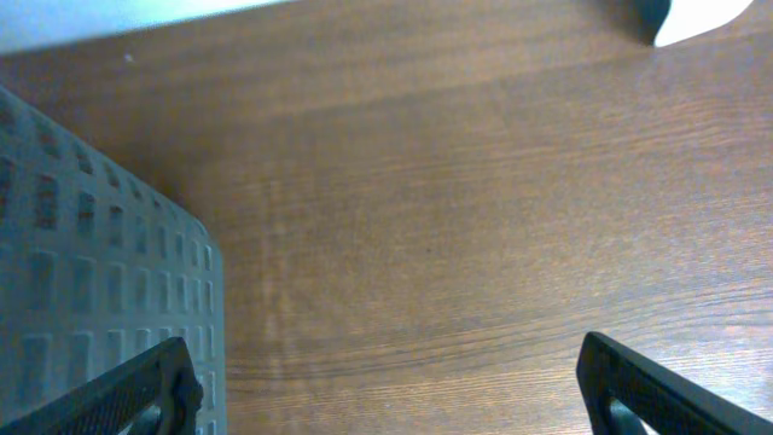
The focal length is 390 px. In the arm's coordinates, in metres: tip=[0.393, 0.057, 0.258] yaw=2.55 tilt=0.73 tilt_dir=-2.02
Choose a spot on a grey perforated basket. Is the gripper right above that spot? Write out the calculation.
Grey perforated basket: pixel (111, 260)
Going straight down, the gripper lands at: (424, 333)
Error right in the picture ~ -0.168 m
Error up in the picture ~ 0.040 m
Picture right, in the arm's axes = (cos(yaw), sin(yaw)) = (cos(2.55), sin(2.55)) = (-0.830, 0.558)
Picture up, in the arm's axes = (-sin(yaw), cos(yaw)) = (-0.558, -0.830)
Move = error right * picture right + error up * picture up = -0.168 * (-0.830, 0.558) + 0.040 * (-0.558, -0.830) = (0.117, -0.127) m
Goal = tip + move = (0.393, 0.057) + (0.117, -0.127) = (0.510, -0.070) m
Length of the move = sqrt(0.117**2 + (-0.127)**2) = 0.173 m
Lined up (within 0.02 m)? 0.173 >= 0.02, so no
